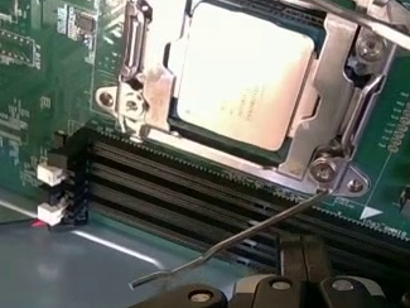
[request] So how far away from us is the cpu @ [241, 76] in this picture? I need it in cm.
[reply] ~15.4cm.
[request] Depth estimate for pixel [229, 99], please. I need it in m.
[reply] ~0.160m.
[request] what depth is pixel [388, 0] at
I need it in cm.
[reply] ~13.1cm.
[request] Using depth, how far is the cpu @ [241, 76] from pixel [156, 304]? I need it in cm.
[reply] ~7.8cm.
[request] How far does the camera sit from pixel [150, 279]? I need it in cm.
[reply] ~20.8cm.
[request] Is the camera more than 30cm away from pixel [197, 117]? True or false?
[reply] False.
